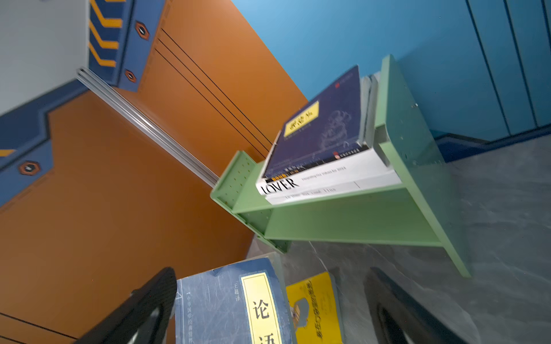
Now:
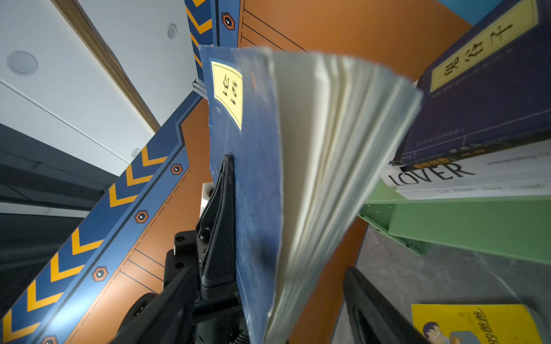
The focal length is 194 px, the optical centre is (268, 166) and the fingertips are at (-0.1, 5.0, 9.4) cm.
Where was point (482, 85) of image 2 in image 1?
[300, 138]
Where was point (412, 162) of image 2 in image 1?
[271, 176]
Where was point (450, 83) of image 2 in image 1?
[291, 134]
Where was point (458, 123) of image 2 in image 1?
[290, 155]
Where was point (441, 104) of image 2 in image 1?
[286, 144]
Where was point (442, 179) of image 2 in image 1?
[286, 189]
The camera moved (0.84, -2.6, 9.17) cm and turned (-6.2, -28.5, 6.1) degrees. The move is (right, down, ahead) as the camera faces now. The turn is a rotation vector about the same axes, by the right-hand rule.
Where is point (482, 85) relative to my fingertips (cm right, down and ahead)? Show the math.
Same point in image 1: (300, 138)
Lens distortion: small
With the camera's turn undone = (300, 138) rotated by (6.2, 28.5, -6.1) degrees = (416, 96)
Disparity in x = 416 − 482 = -66 px
Pixels from centre = 416 − 268 = 148 px
Depth = (focal length × move right − pixels from centre × move ahead) ÷ disparity = (194 × 0.84 − 148 × 9.17) ÷ (-66) = (162.96 − 1357.16) ÷ (-66) = -1194.2 ÷ (-66) = 18.1 cm
Right of the camera ≈ 20.0 cm
Down from the camera ≈ -7.2 cm
Offset = (right, down, depth) − fingertips = (20.0, -7.2, 18.1) − (-0.1, 5.0, 9.4) = (20.1, -12.2, 8.7) cm
Between the fingers? no
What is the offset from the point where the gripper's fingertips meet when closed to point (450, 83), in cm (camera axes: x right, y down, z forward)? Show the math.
Same point in image 1: (291, 134)
Lens distortion: small
With the camera's turn undone = (291, 134) rotated by (6.2, 28.5, -6.1) degrees = (401, 93)
Disparity in x = 401 − 450 = -49 px
Pixels from centre = 401 − 268 = 133 px
Depth = (focal length × move right − pixels from centre × move ahead) ÷ disparity = (194 × 0.84 − 133 × 9.17) ÷ (-49) = (162.96 − 1219.61) ÷ (-49) = -1056.65 ÷ (-49) = 21.6 cm
Right of the camera ≈ 20.4 cm
Down from the camera ≈ -8.8 cm
Offset = (right, down, depth) − fingertips = (20.4, -8.8, 21.6) − (-0.1, 5.0, 9.4) = (20.5, -13.8, 12.2) cm
Between the fingers? no
